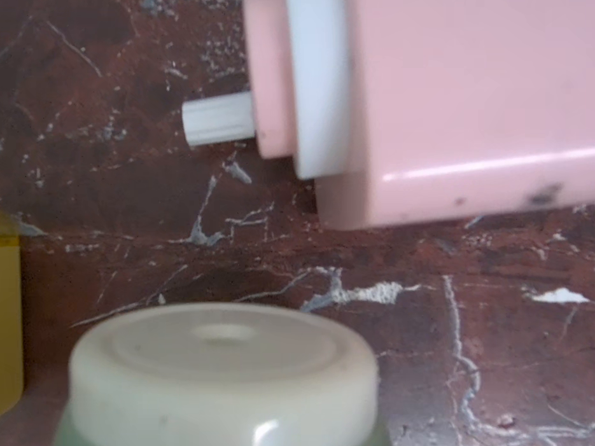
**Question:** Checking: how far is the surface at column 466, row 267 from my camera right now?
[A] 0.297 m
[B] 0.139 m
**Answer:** B

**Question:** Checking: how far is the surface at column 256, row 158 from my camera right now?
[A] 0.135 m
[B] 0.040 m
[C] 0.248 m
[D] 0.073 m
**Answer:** A

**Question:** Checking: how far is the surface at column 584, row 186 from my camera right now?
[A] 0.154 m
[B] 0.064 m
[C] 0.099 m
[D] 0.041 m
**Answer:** B

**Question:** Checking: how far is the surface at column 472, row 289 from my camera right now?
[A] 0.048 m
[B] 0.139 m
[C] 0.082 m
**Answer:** B

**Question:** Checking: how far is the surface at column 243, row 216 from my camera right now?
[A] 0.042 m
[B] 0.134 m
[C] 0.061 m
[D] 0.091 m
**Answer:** B

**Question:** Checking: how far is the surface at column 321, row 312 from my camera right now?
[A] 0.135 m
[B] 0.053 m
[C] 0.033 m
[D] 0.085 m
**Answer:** A

